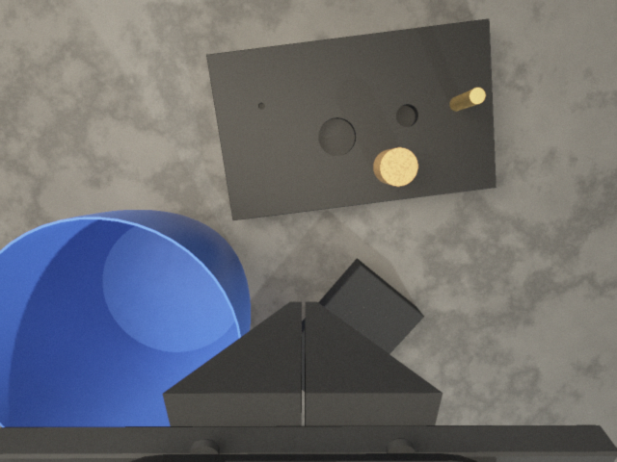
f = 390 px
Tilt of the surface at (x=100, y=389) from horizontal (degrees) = 83
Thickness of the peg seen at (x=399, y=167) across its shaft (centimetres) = 2.6
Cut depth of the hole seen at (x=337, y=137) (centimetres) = 0.7
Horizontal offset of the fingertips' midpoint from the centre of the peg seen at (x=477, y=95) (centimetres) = 14.4
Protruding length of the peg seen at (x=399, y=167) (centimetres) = 2.6
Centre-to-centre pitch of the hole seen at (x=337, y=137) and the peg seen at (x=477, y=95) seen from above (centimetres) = 9.1
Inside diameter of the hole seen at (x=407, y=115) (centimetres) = 1.7
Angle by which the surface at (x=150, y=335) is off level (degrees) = 0
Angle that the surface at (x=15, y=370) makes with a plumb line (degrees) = 2
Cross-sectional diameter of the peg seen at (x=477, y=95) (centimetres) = 1.0
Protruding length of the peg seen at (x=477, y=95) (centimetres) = 3.5
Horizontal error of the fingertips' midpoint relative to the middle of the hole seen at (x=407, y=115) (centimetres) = 11.1
